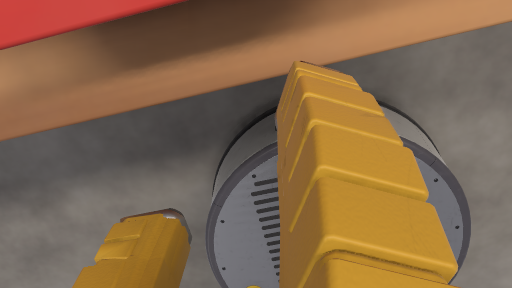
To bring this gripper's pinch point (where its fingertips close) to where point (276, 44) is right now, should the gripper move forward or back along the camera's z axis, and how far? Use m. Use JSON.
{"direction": "forward", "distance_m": 0.039}

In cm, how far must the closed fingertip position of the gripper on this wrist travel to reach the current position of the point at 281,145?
4.4

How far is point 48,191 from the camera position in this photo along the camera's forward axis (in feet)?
4.089

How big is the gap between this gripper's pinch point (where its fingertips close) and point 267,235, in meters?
0.860

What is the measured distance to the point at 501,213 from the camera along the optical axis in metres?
1.240

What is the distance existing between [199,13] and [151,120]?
39.10 inches

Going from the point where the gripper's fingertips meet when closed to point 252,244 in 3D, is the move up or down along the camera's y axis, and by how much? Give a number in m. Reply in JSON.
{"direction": "down", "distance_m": 0.195}

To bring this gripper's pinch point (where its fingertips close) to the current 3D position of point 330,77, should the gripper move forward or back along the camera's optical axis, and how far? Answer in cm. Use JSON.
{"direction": "back", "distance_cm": 2.9}

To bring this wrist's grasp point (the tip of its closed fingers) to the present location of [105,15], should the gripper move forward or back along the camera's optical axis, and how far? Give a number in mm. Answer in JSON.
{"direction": "back", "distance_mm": 19}

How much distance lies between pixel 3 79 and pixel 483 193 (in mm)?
1250

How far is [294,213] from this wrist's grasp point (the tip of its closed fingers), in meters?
0.071

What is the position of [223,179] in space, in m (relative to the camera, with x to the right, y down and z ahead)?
(-0.068, 0.075, 0.972)

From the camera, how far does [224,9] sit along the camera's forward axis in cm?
17.3

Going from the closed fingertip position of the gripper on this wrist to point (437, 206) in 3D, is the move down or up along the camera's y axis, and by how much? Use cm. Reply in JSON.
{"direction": "down", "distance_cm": 10.5}

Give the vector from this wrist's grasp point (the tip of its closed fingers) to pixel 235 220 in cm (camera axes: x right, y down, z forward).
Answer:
(-4.7, 13.9, 82.8)

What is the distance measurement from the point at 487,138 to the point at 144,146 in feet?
2.802

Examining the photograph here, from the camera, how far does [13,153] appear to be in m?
1.193

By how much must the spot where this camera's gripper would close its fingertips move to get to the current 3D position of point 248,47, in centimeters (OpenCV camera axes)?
(-0.7, -5.9, 4.0)

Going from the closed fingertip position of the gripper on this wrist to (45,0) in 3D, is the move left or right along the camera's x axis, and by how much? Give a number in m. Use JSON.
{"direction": "left", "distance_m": 0.059}

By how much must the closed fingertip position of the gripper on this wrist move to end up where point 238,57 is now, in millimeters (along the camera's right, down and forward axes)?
(-11, -55, 42)
